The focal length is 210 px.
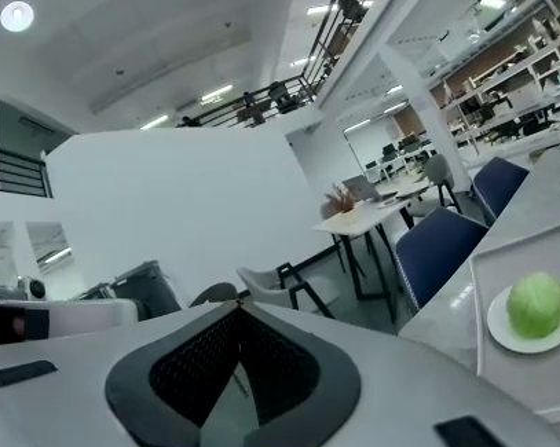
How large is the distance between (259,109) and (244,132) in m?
2.189

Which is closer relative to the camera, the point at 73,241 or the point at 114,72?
the point at 73,241

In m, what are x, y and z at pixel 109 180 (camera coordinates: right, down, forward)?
(-2.509, -0.591, 2.386)

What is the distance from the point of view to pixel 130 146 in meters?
2.465

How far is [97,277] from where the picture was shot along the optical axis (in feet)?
7.693

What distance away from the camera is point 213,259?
276.7cm

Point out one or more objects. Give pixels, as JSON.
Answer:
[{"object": "green vegetable", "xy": [538, 304]}, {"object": "white plate", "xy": [502, 330]}, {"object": "table", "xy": [440, 325]}, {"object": "blue chair", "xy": [435, 245]}]

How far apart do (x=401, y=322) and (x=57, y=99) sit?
22.031ft

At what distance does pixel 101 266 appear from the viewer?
2362 millimetres

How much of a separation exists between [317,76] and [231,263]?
4.671 m

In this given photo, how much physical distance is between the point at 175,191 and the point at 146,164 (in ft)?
2.075

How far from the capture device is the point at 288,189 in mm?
3052

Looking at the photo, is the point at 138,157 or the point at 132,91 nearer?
the point at 138,157

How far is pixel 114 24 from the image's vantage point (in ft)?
6.818

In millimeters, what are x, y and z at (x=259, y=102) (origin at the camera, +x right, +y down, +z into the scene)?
(-427, -2982, 4594)

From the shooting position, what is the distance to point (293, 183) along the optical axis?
3.078 metres

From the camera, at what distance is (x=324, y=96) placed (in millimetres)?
4264

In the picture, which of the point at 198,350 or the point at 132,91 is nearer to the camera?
the point at 198,350
